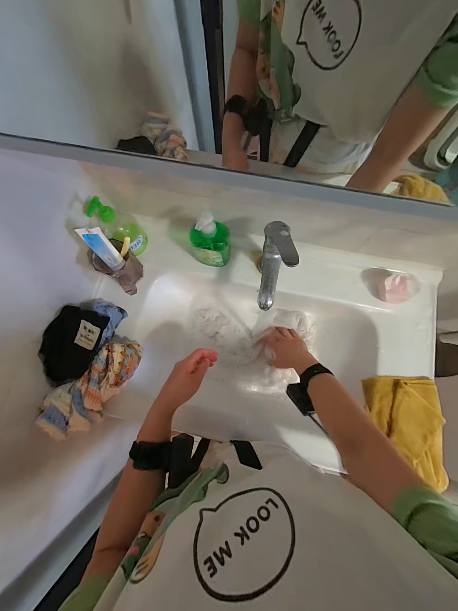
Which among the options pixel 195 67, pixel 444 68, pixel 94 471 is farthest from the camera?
pixel 195 67

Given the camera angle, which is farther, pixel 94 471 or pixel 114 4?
pixel 94 471

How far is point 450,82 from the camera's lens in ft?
1.09

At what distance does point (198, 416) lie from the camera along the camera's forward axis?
53.7 centimetres

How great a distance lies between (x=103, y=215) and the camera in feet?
1.46

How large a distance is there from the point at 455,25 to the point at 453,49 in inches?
0.97

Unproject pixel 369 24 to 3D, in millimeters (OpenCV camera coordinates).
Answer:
(199, -397, 317)

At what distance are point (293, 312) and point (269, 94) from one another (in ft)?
1.66

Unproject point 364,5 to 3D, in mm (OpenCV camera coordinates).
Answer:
(186, -413, 308)

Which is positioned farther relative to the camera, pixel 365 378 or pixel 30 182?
pixel 365 378

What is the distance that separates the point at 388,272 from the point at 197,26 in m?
0.97

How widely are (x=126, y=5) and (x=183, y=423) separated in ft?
2.94

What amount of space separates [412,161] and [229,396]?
6.031ft

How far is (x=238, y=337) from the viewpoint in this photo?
623mm

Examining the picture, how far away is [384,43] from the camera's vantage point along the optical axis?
0.33 m

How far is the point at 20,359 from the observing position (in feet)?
1.27

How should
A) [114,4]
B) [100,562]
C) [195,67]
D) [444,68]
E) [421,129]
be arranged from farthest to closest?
1. [195,67]
2. [114,4]
3. [421,129]
4. [444,68]
5. [100,562]

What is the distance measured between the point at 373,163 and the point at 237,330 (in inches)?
18.77

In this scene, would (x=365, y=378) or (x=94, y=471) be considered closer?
(x=365, y=378)

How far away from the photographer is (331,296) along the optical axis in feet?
1.90

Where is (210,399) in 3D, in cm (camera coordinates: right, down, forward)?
(-4.6, 23.6, 56.1)

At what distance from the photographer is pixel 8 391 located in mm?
373

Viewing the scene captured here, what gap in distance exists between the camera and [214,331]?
2.031ft
